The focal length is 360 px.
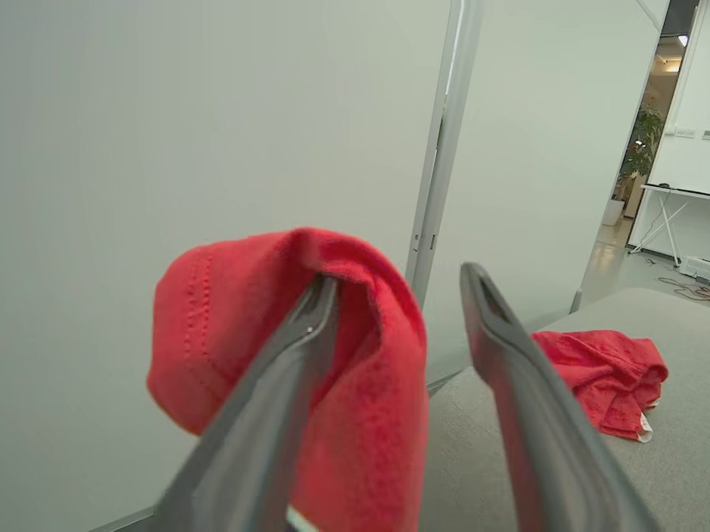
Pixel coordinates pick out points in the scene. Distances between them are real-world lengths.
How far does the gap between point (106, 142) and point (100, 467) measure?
1.400 ft

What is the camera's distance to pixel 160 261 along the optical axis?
464mm

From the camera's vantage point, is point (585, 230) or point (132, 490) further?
point (585, 230)

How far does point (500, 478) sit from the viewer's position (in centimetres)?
42.8

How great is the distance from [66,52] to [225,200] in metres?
0.209

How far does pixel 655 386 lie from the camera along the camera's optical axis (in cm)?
43.9

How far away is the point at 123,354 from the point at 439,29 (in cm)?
67.7

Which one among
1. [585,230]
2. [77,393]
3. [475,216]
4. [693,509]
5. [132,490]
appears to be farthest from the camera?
[585,230]

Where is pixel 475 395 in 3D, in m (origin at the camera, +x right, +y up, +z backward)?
(0.175, -0.189, -0.515)

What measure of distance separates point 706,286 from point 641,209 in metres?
1.010

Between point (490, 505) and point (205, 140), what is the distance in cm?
55.9

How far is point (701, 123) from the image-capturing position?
2797mm

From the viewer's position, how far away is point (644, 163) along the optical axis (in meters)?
3.391

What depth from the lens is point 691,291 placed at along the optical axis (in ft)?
8.214

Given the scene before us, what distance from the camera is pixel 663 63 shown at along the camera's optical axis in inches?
120.72

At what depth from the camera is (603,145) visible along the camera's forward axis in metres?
1.092

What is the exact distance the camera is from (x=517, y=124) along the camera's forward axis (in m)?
0.794

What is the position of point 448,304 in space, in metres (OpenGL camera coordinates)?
(0.233, -0.093, -0.878)

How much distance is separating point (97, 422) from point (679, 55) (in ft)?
15.351

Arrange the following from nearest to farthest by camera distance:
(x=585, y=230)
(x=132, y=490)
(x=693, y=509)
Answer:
(x=693, y=509)
(x=132, y=490)
(x=585, y=230)

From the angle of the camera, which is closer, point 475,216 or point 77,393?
point 77,393

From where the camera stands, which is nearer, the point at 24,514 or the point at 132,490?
the point at 24,514

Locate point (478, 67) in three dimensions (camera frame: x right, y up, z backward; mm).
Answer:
(240, 386, -664)
